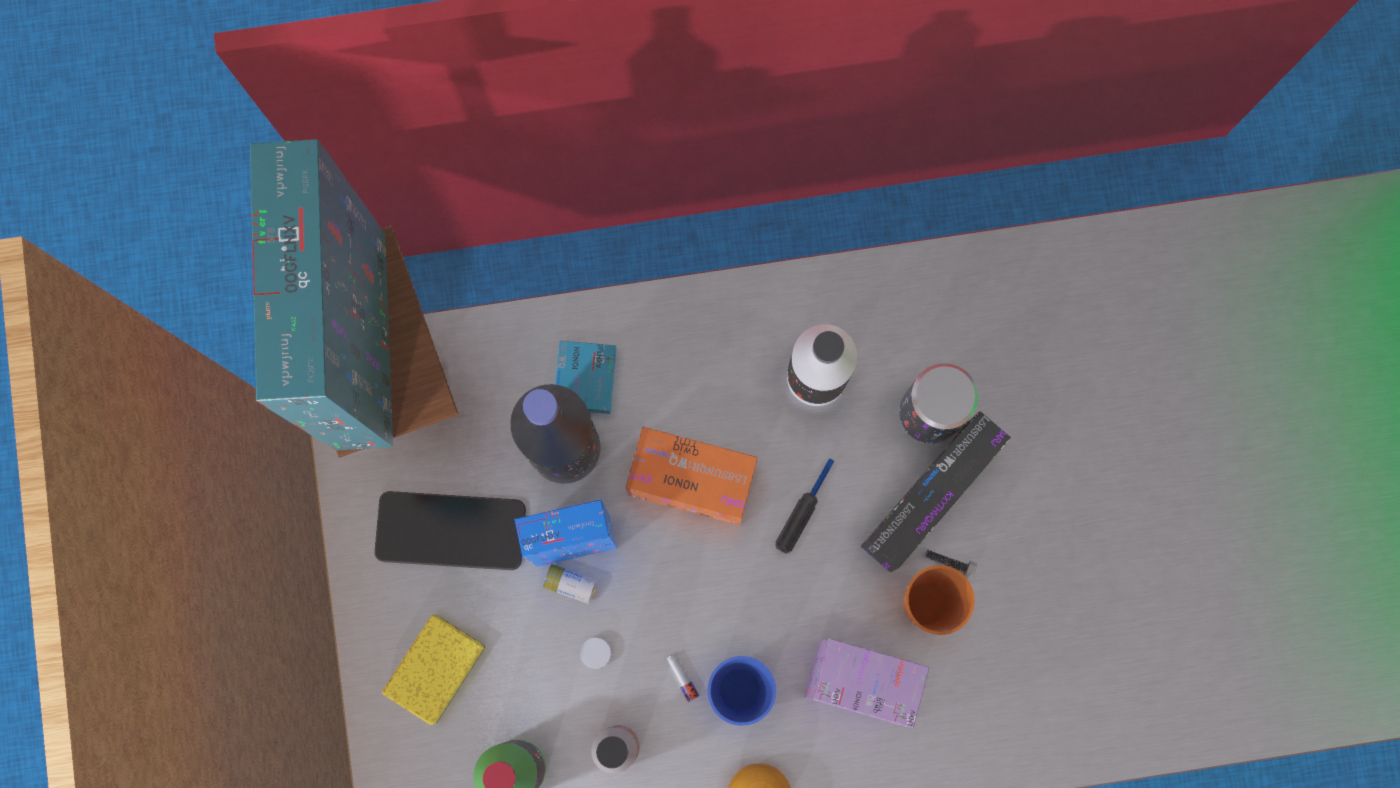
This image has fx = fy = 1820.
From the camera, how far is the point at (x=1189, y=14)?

Somewhere near 212 cm.

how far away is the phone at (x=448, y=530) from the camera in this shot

The depth is 189 cm.

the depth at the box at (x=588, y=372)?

190 cm, roughly.

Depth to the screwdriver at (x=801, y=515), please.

It's about 188 cm away.

